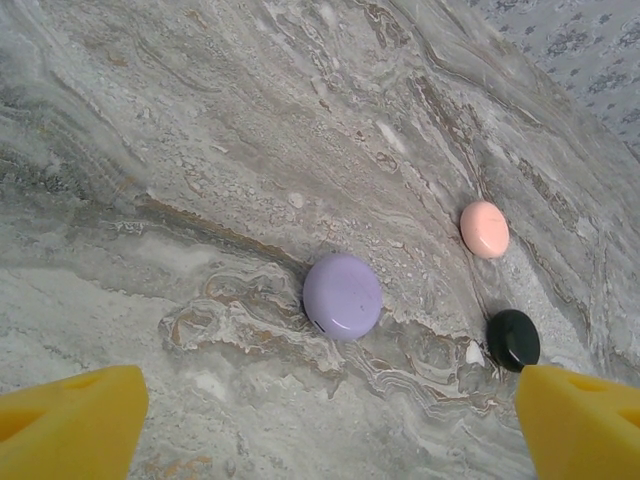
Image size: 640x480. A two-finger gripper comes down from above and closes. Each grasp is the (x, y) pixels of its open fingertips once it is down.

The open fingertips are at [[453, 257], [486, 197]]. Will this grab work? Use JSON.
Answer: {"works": true}

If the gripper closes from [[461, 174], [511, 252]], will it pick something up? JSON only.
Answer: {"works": false, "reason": "slips"}

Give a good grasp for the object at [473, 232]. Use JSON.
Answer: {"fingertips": [[462, 193], [491, 271]]}

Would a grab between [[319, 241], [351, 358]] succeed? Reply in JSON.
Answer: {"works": true}

